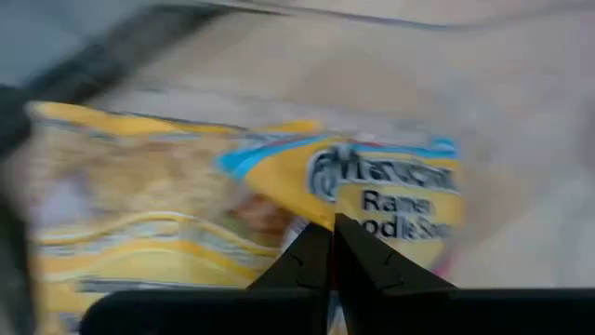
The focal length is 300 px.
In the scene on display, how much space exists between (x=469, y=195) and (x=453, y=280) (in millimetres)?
49

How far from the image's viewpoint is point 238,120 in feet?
0.612

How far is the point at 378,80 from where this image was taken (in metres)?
0.184

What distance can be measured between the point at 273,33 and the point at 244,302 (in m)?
0.186

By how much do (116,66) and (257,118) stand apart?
0.099 metres

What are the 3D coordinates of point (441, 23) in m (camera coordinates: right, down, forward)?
(0.087, -0.091, 0.185)

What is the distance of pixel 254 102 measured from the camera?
0.614 feet

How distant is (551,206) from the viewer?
172mm

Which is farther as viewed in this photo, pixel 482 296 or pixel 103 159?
pixel 103 159

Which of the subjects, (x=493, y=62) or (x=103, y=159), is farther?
(x=493, y=62)

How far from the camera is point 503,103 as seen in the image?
0.178 m

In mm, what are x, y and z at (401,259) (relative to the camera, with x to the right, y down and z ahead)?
(24, 21, 70)

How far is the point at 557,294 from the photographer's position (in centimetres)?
3.4

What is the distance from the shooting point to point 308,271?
6.4 centimetres

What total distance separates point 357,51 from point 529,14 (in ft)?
0.349

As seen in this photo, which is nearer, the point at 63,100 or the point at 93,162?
the point at 93,162

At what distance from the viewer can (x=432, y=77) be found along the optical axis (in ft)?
0.596

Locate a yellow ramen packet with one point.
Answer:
(381, 186)
